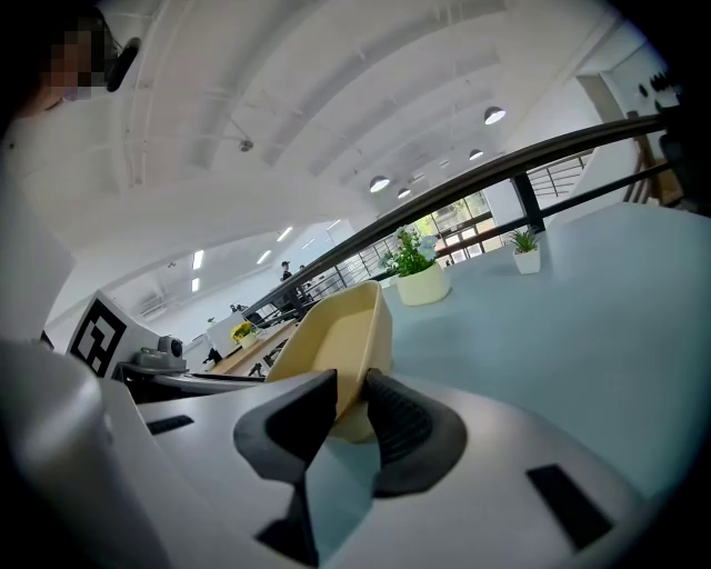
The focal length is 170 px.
Depth estimate for the spot at 463,350, please.
=> 0.19 metres
Straight-line distance, the container at 332,333 to the spot at 251,170?
=> 3.89 metres
Range to the container at 332,333?
=> 0.20 metres
How far is the spot at 463,350 to the spot at 450,172?
=> 6.58 metres
Would you say the spot at 261,183 lies more than 6 metres from where the camera is? Write 1 for yes and 0 for no.
=> 0
Let me check the distance from the spot at 473,291 to the spot at 372,287.
=> 0.26 metres
Please report the distance between the lens and the spot at 251,170.
=> 2.58 metres
